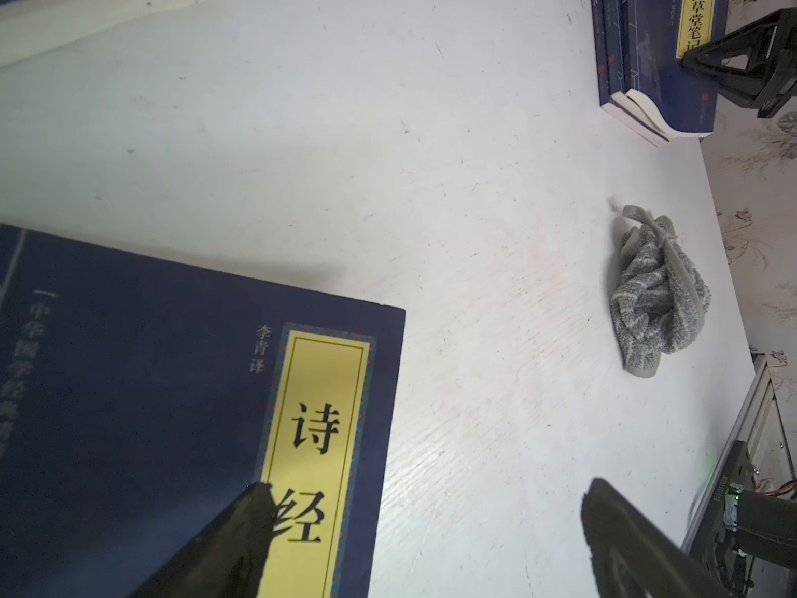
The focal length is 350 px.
Measured left/right from the fingertips, the yellow label near (321, 386) sits 43 mm left.
From the fingertips, the distance to the blue book near (144, 384) comes to 99 mm.
The approach-axis offset between the TCP and the grey cloth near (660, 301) is 208 mm.
Measured along the approach axis, the fingertips are short of the yellow label near (321, 386) by 43 mm.
From the hand's current position, the grey cloth is to the right.
